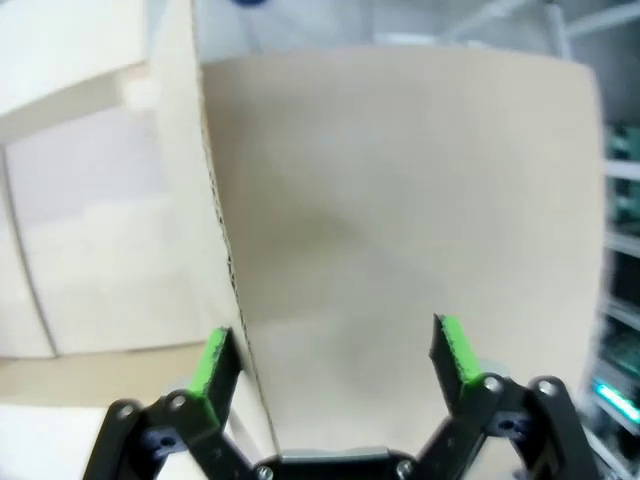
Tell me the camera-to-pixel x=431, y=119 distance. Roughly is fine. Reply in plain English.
0.33 m or so.
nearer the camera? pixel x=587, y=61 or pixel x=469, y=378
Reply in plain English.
That's pixel x=469, y=378.
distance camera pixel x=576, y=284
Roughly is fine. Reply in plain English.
Pixel x=576, y=284 sits about 0.39 m away.
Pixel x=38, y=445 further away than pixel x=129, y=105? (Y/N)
Y
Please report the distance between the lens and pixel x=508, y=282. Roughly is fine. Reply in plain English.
About 0.37 m.
